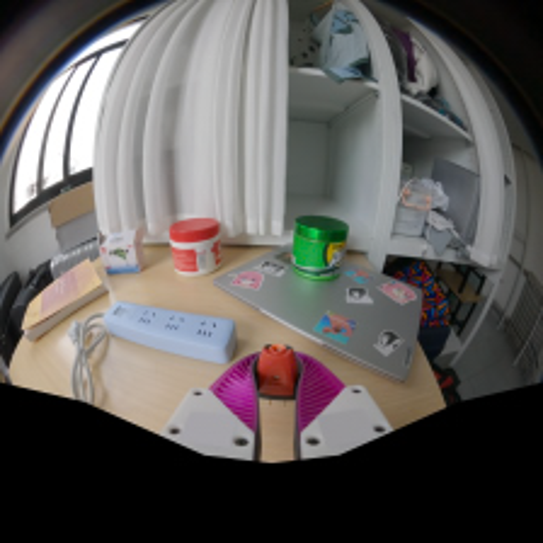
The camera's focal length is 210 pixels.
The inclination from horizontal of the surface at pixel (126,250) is 85°.
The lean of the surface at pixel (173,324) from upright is 87°.
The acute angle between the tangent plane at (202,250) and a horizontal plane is 87°.
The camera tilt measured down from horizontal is 29°.
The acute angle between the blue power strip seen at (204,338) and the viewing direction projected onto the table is 85°.
